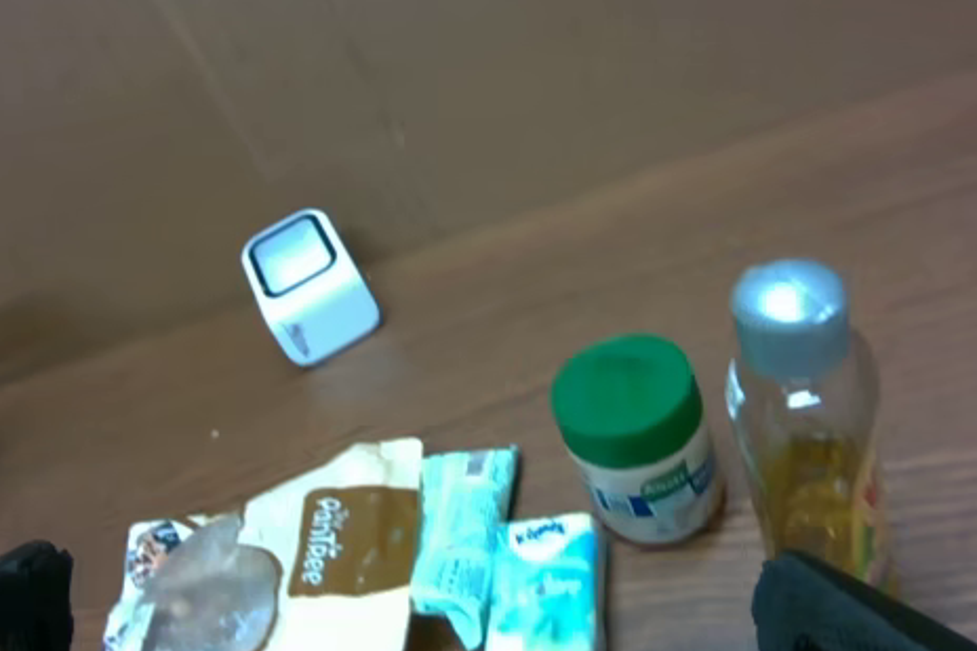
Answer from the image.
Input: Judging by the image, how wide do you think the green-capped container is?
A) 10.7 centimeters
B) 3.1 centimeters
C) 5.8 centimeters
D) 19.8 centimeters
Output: C) 5.8 centimeters
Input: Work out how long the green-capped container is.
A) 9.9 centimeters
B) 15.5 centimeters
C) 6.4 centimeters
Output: A) 9.9 centimeters
